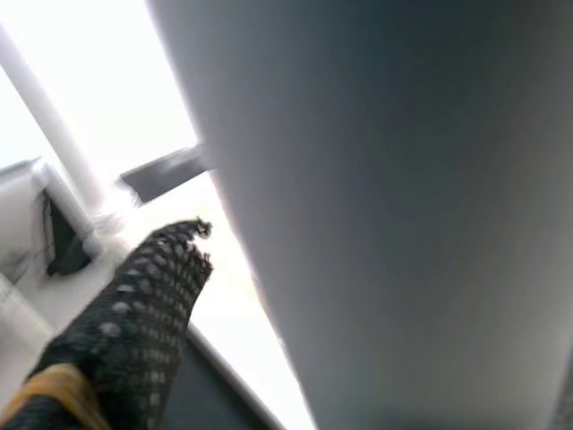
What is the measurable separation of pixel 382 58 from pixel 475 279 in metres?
0.036

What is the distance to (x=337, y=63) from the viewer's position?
4.4 cm

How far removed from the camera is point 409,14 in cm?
3.9

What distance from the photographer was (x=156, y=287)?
0.227 feet

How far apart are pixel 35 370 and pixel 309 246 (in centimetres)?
4.6

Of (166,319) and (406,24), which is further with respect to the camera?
(166,319)

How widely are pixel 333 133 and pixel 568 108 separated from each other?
0.088 ft

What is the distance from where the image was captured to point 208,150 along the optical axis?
5.8 cm

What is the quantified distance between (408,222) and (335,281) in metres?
0.017

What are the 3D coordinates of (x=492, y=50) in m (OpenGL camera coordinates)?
(0.022, 0.017, -0.039)

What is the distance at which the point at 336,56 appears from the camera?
43mm

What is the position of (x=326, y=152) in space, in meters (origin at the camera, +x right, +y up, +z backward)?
(0.005, 0.008, -0.050)

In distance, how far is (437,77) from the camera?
0.136ft

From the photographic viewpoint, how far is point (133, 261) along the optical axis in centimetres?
7.3

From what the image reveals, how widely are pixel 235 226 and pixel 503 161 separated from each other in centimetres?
4.2

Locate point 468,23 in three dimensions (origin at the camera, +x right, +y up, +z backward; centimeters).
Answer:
(1.9, 2.0, -3.8)

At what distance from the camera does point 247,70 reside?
0.048m

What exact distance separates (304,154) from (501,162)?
25 millimetres

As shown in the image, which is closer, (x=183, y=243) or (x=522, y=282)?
(x=522, y=282)

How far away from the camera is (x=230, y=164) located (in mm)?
57
